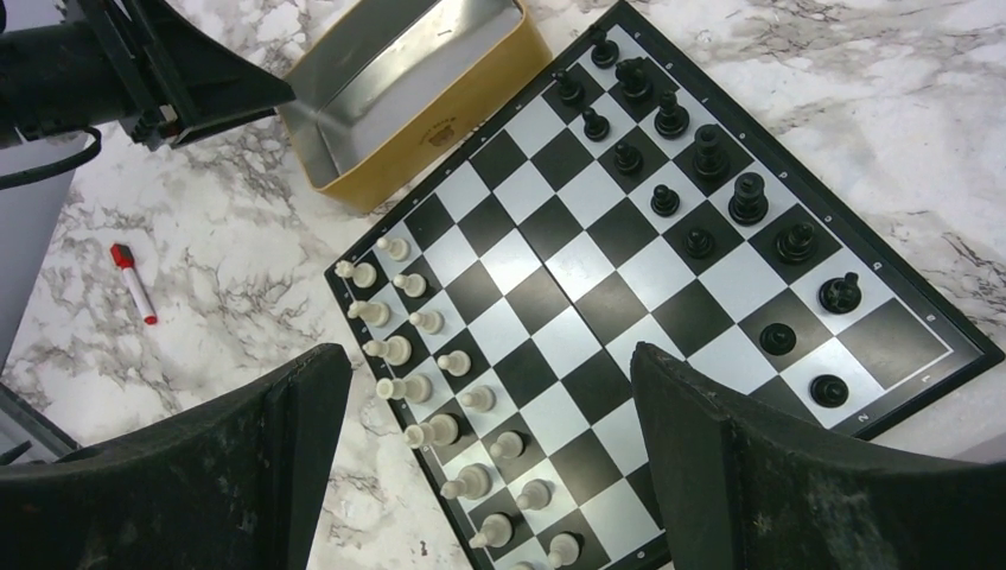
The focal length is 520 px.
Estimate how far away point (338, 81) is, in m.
0.427
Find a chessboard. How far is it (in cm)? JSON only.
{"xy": [619, 222], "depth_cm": 30.2}
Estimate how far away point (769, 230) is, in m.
0.269
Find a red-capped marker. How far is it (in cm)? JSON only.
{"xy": [120, 249], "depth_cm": 51.7}
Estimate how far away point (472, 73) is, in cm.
32.7
